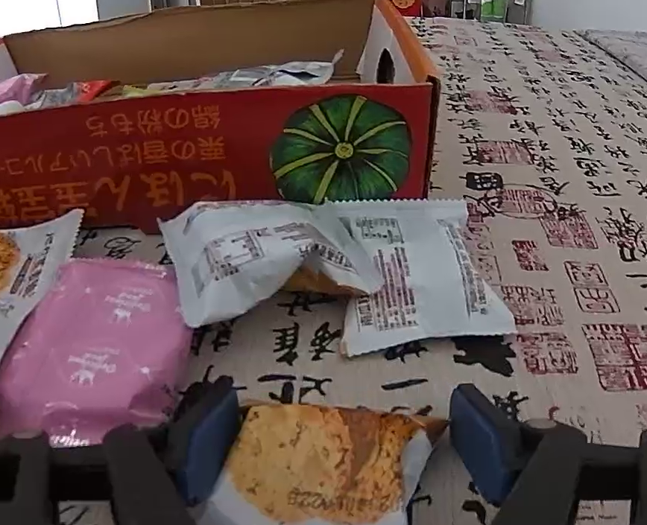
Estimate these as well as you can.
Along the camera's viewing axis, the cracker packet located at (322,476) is 4.4 inches out.
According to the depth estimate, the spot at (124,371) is 6.1 inches from the camera.
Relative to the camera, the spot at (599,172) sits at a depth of 11.5 inches.
